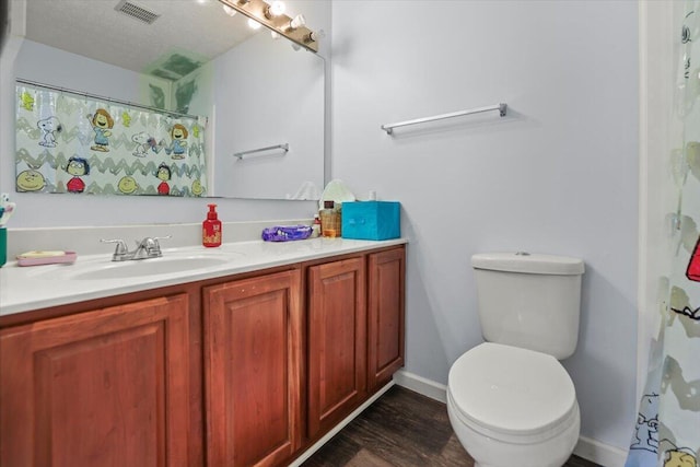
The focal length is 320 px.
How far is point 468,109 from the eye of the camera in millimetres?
1556

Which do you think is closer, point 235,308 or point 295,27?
point 235,308

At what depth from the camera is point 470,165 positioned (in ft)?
5.10

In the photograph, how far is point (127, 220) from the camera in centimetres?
124

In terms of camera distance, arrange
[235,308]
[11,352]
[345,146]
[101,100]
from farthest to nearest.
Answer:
1. [345,146]
2. [101,100]
3. [235,308]
4. [11,352]

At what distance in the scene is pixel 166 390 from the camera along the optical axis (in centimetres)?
81

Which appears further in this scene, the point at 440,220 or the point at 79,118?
the point at 440,220

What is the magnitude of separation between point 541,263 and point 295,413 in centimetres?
108

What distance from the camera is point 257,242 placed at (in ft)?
5.33

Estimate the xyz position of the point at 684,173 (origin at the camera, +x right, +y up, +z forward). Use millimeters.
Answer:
(849, 153, 824)

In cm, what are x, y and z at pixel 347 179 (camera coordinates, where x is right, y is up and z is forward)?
(-2, 33, 201)

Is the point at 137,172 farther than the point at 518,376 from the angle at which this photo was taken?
Yes

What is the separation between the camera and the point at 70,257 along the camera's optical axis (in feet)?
3.37

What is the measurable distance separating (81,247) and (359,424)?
134 centimetres

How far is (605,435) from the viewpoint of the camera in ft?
4.20

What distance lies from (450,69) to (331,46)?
878mm

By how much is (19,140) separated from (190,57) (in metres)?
0.70

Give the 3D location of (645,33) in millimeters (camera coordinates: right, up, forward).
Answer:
(1050, 710, 1150)

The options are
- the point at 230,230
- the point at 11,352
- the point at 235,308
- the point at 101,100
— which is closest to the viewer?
the point at 11,352

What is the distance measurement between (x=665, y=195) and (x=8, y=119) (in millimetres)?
2106

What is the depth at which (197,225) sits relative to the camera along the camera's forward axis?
4.63 ft

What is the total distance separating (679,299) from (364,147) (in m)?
1.50

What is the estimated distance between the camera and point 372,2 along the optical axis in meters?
1.88
